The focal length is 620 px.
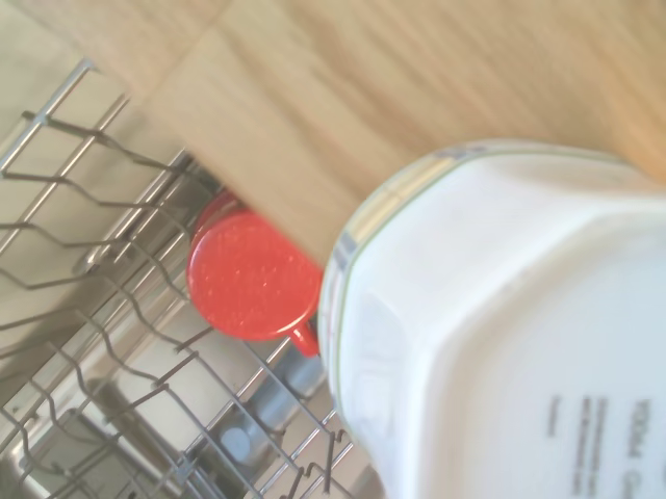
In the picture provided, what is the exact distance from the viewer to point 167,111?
148 mm

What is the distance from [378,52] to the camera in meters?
0.15

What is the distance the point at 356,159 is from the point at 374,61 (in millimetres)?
23

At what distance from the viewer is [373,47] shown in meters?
0.15

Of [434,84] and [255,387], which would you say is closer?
[434,84]

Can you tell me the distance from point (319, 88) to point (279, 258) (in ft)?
0.66

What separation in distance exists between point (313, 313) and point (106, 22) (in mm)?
229

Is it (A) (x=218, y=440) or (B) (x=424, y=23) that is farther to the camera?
(A) (x=218, y=440)

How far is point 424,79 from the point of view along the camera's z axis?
0.15 metres

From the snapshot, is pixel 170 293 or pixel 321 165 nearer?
pixel 321 165

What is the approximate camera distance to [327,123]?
147 mm

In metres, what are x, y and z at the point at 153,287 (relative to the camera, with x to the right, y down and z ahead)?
(-0.135, 0.025, 0.448)

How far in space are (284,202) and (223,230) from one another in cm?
19.8

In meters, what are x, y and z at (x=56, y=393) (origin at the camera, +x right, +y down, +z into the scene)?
(-0.214, 0.105, 0.472)

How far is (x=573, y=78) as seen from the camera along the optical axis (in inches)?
5.71

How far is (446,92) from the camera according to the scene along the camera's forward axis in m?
0.15

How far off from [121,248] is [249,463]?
0.18 metres

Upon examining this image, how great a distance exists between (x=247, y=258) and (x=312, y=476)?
18.4cm

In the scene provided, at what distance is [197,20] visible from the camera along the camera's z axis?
14.7 centimetres

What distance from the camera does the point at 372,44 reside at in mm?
146

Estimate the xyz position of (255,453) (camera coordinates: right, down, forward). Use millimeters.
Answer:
(-60, 139, 435)
